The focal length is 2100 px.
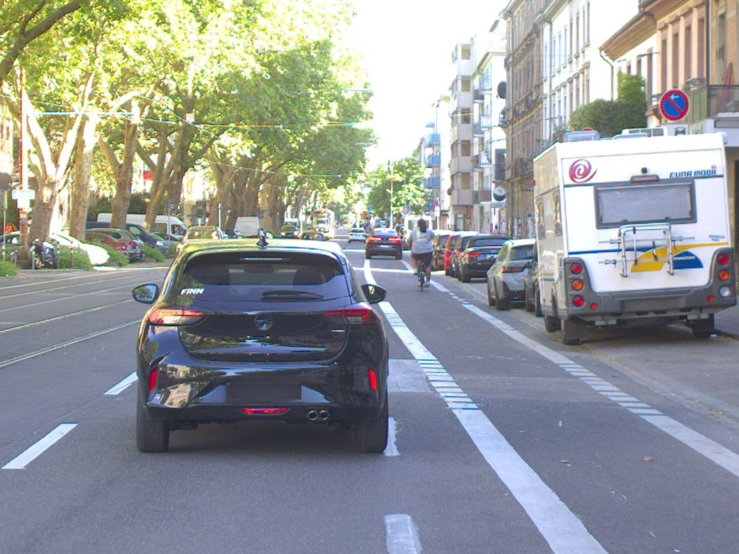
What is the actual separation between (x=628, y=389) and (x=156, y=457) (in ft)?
28.4

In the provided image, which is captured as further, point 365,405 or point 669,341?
point 669,341

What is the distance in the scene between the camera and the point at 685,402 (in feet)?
65.1

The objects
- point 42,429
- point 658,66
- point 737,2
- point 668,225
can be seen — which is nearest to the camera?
point 42,429

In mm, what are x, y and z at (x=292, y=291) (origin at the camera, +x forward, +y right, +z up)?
(13520, -495, -94)

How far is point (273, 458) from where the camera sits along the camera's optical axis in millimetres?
14022

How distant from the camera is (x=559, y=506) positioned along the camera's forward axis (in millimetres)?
11785

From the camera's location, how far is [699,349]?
27.3 m

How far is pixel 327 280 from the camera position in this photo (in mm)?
13624

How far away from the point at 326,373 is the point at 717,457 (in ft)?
10.3

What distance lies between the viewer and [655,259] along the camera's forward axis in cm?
2799

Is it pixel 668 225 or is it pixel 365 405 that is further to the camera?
pixel 668 225

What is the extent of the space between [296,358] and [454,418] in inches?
160

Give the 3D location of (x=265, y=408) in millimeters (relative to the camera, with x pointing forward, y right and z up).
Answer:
(13096, -650, -811)

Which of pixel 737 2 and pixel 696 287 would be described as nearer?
pixel 696 287

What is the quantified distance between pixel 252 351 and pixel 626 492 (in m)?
2.53

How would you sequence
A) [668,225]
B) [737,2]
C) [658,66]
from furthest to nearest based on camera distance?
[658,66]
[737,2]
[668,225]

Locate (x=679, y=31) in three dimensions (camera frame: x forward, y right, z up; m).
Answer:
(66.08, 9.72, 7.66)

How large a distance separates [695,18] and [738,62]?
7.25 meters

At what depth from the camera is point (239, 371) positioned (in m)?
13.2

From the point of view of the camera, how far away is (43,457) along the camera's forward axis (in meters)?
14.0

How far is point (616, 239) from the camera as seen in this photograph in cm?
2803

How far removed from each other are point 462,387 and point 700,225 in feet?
26.3
